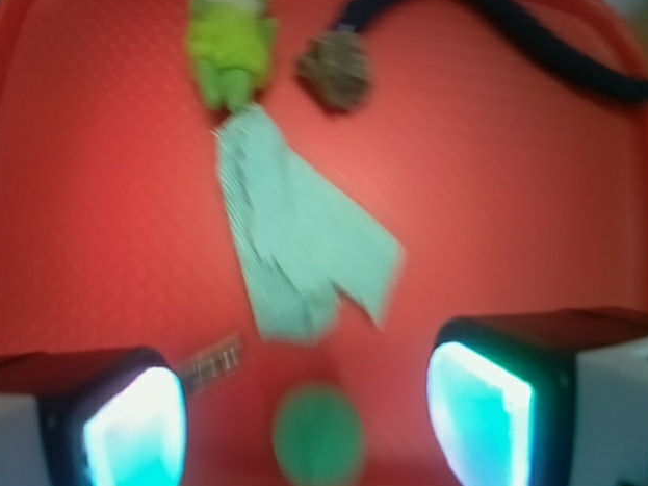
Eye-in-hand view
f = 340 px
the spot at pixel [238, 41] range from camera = 15 cm
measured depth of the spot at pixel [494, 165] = 18 cm
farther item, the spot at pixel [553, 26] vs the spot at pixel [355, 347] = the spot at pixel [553, 26]
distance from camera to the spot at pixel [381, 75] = 18 cm
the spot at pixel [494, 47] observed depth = 19 cm
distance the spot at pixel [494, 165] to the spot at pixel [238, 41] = 14 cm
